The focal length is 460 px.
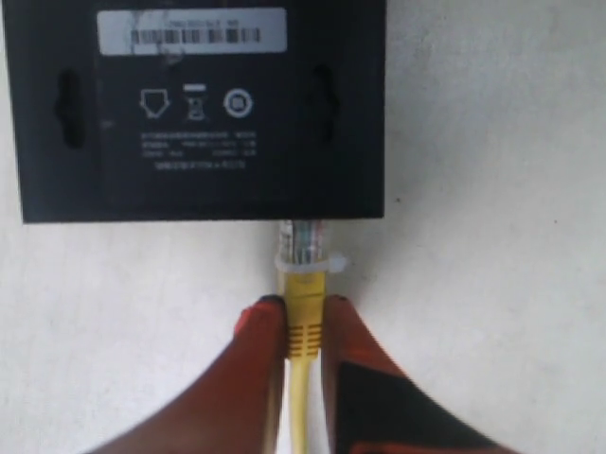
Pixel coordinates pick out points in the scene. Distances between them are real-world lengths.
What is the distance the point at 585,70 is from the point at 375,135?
0.226 feet

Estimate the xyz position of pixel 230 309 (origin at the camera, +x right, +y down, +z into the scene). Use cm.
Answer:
(-2.0, 2.9, 13.0)

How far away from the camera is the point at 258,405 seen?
0.232 feet

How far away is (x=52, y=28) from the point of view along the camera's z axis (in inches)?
3.34

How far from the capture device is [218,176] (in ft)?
0.297

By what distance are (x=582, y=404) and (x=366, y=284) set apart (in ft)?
0.235

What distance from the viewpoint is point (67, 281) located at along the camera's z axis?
0.129 meters

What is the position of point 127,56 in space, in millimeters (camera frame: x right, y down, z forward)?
(-32, -28, 86)

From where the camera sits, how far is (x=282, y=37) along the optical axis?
87 millimetres

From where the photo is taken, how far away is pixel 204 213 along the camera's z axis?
0.092m

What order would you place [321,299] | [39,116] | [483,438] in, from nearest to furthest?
[483,438], [39,116], [321,299]

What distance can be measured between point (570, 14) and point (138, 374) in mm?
149

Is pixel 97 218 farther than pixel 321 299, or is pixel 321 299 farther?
pixel 321 299

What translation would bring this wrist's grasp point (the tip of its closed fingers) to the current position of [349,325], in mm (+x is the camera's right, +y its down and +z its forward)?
(9, -7, -21)

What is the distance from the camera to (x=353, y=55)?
0.087 meters

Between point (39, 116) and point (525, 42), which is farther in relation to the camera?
point (525, 42)

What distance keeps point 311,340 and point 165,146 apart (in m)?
0.062

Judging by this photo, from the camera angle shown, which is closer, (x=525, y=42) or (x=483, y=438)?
(x=483, y=438)

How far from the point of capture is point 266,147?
0.295ft

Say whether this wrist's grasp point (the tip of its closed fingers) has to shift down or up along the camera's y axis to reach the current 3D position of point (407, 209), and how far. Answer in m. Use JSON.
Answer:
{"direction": "up", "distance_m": 0.031}

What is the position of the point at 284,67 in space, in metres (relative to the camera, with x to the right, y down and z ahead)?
(-0.003, -0.026, 0.088)

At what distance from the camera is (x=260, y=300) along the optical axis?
0.365 feet

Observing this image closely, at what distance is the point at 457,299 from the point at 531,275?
0.021 m

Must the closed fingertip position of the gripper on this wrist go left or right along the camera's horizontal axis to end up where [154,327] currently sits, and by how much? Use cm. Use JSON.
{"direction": "left", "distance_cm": 4.2}

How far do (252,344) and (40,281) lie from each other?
7.3cm

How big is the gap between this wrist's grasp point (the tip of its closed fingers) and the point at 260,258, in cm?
2.3

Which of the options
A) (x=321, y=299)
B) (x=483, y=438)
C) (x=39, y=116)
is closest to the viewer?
(x=483, y=438)
